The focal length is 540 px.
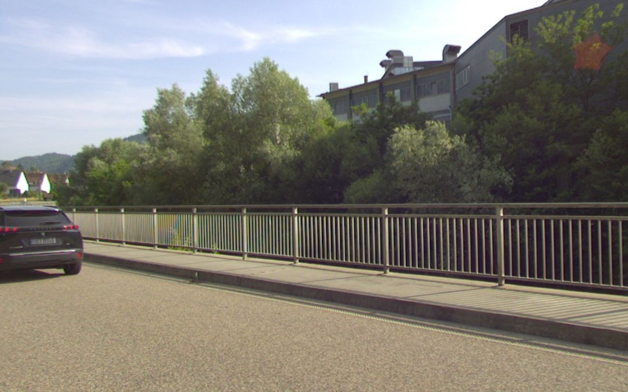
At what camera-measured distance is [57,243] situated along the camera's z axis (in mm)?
10640

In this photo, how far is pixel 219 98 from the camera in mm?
46295

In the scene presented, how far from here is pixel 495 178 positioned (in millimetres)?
25119

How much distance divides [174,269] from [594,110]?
1158 inches

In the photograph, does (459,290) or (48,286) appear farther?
(459,290)

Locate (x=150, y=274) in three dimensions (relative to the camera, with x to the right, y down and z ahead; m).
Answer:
(-3.62, 1.70, 12.65)

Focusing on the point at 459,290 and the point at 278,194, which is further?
the point at 278,194

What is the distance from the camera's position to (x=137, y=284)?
11046 millimetres

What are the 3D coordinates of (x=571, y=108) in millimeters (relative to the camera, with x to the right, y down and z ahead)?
(16056, -5361, 32148)

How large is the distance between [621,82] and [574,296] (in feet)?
43.5

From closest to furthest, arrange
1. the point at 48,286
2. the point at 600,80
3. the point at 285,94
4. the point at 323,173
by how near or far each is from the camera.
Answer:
1. the point at 48,286
2. the point at 600,80
3. the point at 323,173
4. the point at 285,94

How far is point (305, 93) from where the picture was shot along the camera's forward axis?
43893 mm

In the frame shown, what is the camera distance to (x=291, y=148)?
48074 mm

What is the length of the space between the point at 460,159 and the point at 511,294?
8.86 m

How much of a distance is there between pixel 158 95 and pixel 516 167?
123 ft

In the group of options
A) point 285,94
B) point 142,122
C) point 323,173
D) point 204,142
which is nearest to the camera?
point 323,173

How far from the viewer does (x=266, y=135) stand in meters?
44.8

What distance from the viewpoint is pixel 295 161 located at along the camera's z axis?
42.0m

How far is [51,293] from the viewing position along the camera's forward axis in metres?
10.3

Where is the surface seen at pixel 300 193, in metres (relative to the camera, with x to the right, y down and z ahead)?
(-0.90, -0.23, 40.24)

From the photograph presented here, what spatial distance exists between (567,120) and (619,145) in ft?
24.9

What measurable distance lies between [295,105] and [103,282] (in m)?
34.0

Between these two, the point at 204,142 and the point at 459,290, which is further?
the point at 204,142
